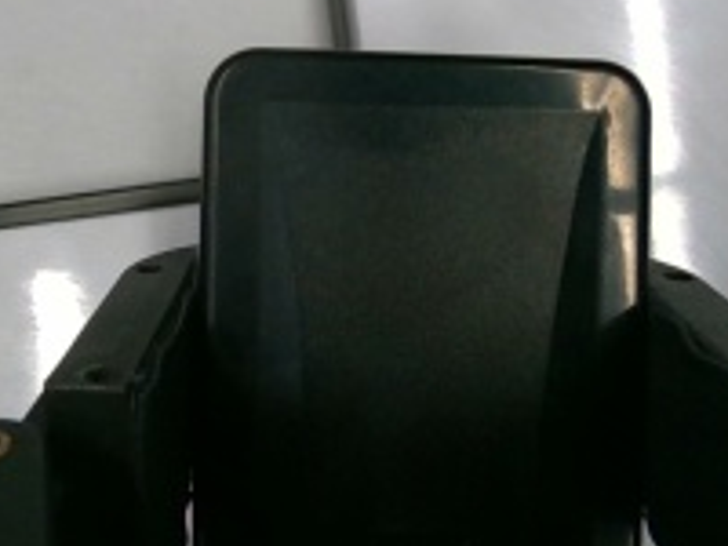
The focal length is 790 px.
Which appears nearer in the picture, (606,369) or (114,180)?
(606,369)

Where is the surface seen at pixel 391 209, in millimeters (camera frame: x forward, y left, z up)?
(80, -3, 6)

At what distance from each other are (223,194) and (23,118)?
0.050m

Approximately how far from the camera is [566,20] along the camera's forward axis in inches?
4.50

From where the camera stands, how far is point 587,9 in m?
0.115

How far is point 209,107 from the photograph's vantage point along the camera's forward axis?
80 millimetres

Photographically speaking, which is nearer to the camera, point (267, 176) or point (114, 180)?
point (267, 176)

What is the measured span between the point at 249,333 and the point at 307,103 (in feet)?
0.078

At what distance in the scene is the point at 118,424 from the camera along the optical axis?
0.063 metres

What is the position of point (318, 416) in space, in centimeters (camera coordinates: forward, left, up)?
(7.7, 0.5, -1.4)

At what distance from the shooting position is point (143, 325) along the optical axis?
0.074 meters

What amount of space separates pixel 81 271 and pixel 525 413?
66 millimetres

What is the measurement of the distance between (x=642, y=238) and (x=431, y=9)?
49 mm

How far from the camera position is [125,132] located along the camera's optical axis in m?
0.113

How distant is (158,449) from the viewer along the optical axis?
68 mm

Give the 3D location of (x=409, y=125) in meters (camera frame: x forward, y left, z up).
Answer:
(0.080, -0.004, 0.015)

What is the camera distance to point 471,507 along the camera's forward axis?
78 mm

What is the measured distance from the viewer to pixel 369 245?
0.079m

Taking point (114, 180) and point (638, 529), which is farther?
point (114, 180)

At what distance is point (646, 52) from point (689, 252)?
0.097 ft

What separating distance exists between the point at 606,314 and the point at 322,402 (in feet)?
0.097
